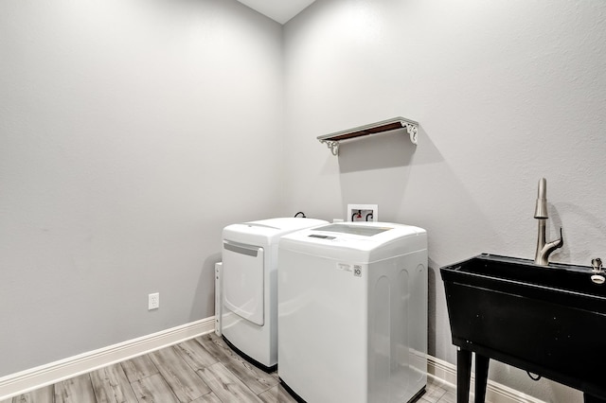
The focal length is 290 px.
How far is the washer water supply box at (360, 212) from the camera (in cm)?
220.3
